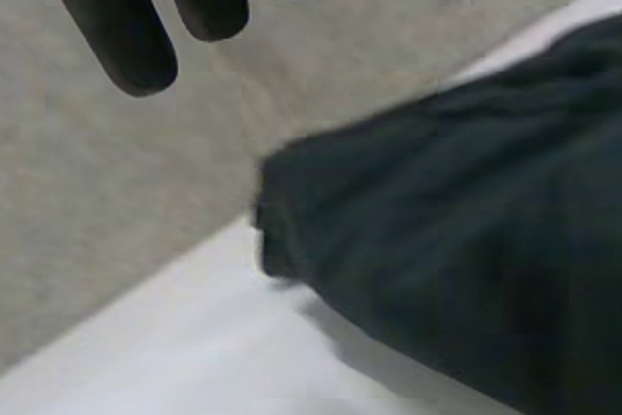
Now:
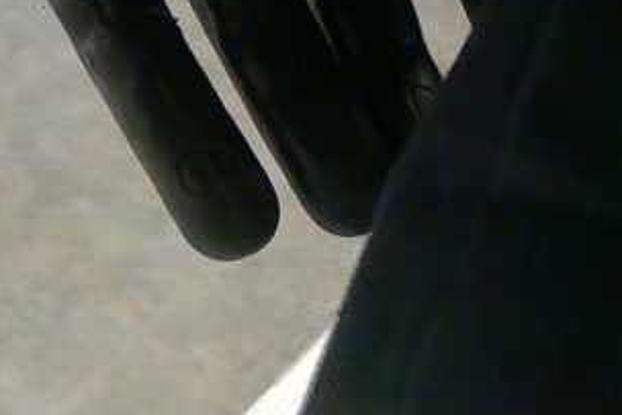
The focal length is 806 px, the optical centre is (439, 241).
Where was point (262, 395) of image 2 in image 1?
out of view
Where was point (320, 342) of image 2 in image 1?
[52, 345]
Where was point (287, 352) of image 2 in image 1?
[6, 352]
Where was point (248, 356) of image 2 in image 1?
out of view
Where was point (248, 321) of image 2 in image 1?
out of view
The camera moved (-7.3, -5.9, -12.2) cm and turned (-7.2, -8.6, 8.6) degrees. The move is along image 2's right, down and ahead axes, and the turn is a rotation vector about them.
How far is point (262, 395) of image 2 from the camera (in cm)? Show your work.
Match in image 1: out of view, so can't triangulate
Depth ≈ 75.0 cm
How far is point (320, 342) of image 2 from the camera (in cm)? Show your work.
Match in image 1: (52, 345)
Lens distortion: small
Without the rotation = (52, 345) rotated by (7.2, 8.6, -8.6) degrees = (206, 284)
Shift in x = 206 - 320 = -114 px
Pixels from centre = 206 - 439 = -233 px
Depth = (focal length * move right - pixels from centre * move ahead) / shift = (806 * (-7.3) - (-233) * (-12.2)) / (-114) = (-5883.8 - 2842.6) / (-114) = -8726.4 / (-114) = 76.5 cm
